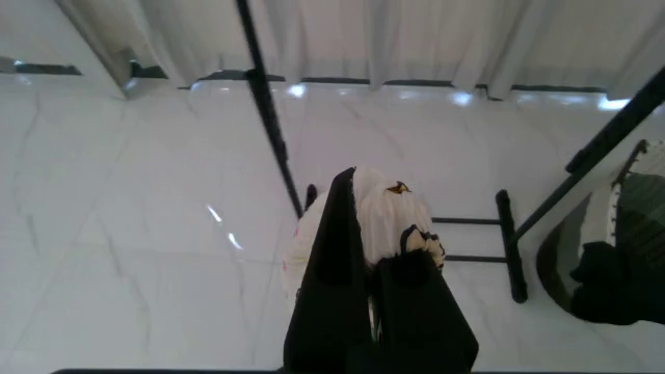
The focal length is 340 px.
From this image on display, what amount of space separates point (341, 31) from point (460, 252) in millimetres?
1004

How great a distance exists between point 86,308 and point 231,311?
50.4cm

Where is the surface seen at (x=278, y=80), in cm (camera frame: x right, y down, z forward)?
(-25.2, -52.6, 163.9)

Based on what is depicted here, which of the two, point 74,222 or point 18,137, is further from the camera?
point 18,137

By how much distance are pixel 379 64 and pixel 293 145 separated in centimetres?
52.1

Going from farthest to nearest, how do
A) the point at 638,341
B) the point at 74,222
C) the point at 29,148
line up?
the point at 29,148 > the point at 74,222 > the point at 638,341

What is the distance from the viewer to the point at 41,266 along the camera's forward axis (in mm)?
1224

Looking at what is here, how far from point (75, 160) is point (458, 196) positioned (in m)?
1.629

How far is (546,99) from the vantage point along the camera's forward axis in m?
1.498

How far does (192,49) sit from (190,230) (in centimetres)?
86.1

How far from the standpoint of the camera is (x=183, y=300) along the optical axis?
1130 millimetres

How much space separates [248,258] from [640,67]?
5.547ft

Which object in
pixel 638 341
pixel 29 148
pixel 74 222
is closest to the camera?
pixel 638 341

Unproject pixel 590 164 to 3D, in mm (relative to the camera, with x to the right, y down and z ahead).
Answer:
(580, -53, 747)

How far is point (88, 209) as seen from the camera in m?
1.340

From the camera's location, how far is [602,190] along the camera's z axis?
31.85 inches

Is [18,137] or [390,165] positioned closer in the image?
[390,165]

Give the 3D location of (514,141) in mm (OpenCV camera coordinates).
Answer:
(766, -195, 1399)

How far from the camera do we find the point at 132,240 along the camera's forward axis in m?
1.261

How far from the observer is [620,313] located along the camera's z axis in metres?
0.659

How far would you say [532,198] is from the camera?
1.260 m

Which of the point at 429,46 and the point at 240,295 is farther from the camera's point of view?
the point at 429,46

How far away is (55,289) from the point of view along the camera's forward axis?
1.174 meters
